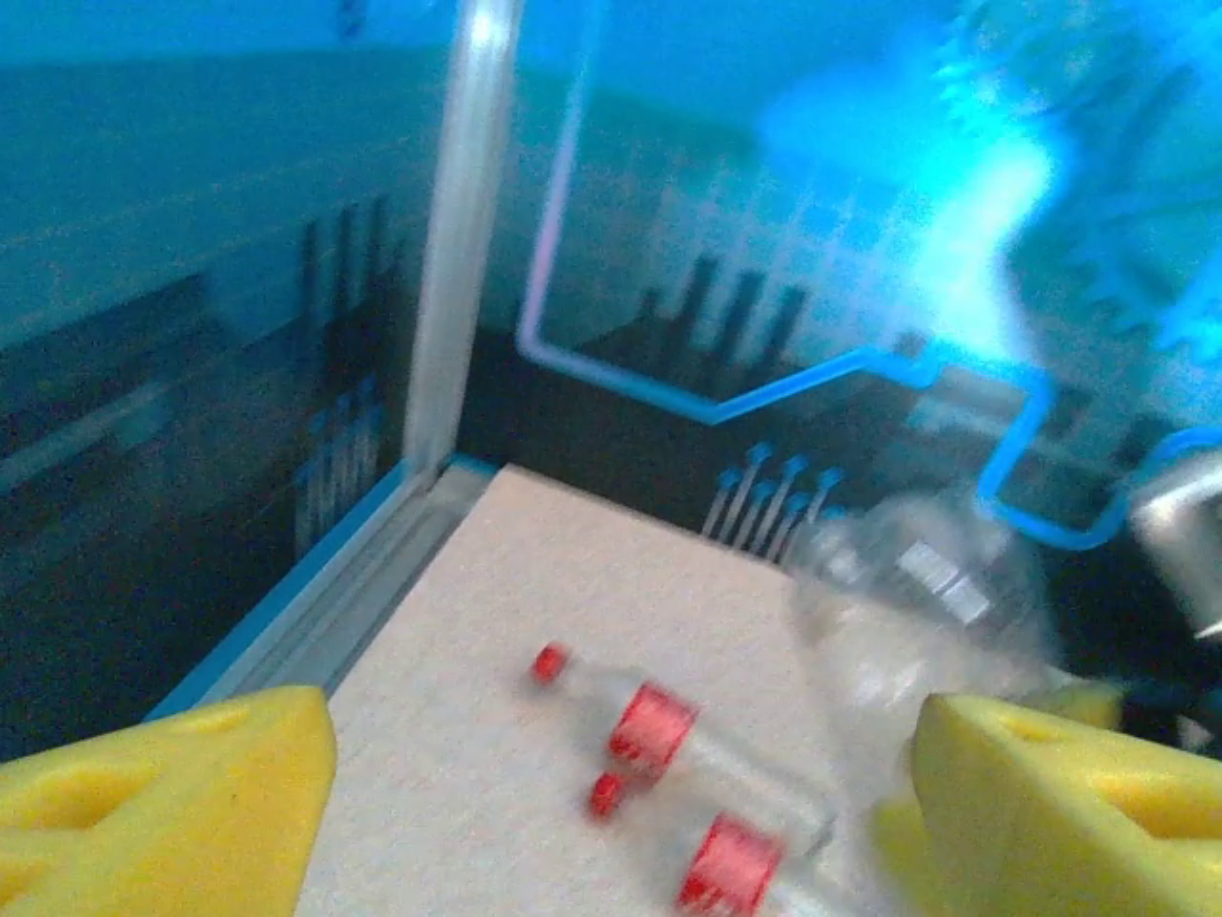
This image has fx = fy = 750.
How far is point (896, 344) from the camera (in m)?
0.665
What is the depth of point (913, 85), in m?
0.568
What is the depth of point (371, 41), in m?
0.484
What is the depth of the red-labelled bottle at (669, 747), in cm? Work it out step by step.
True size ≈ 23.9 cm
Opposite edges: (535, 664), (823, 844)
Apparent size = √((823 − 535)² + (844 − 664)²) = 340 px
Depth = focal length × true size ÷ apparent size = 750 × 23.9 ÷ 340 = 52.7 cm
